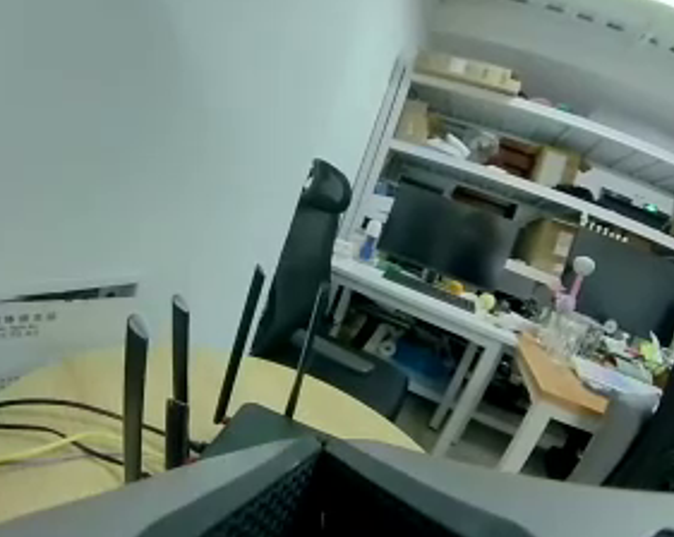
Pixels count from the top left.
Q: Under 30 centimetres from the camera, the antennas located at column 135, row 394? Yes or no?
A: Yes.
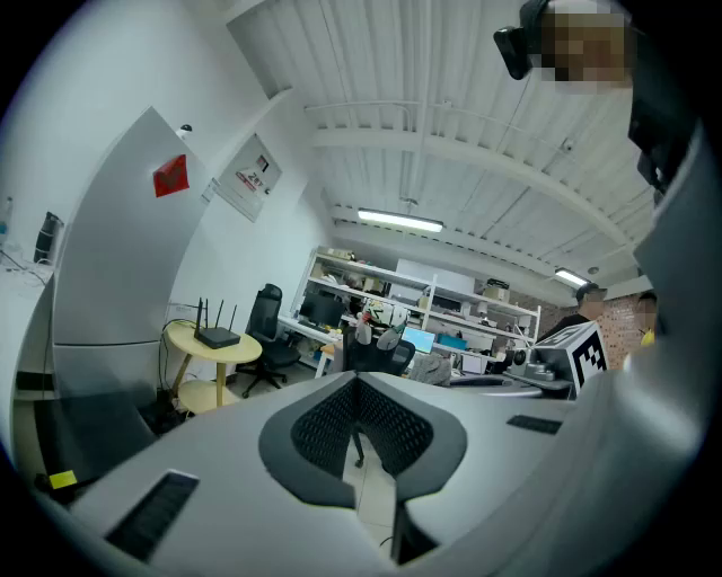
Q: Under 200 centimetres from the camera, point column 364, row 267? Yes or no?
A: No.
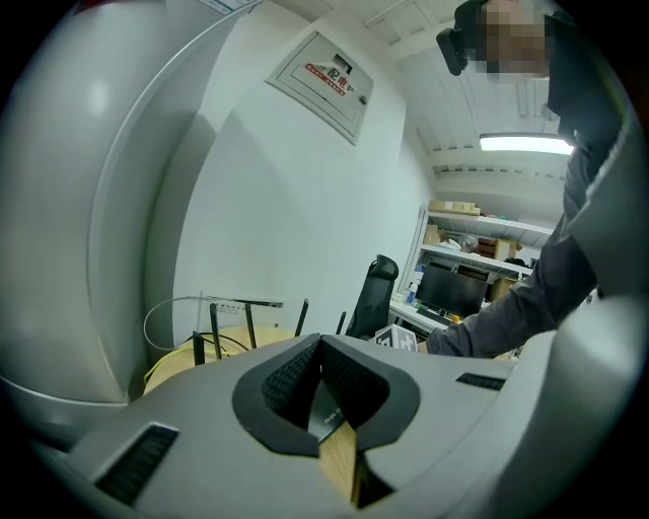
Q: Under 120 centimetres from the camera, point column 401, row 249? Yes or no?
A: No.
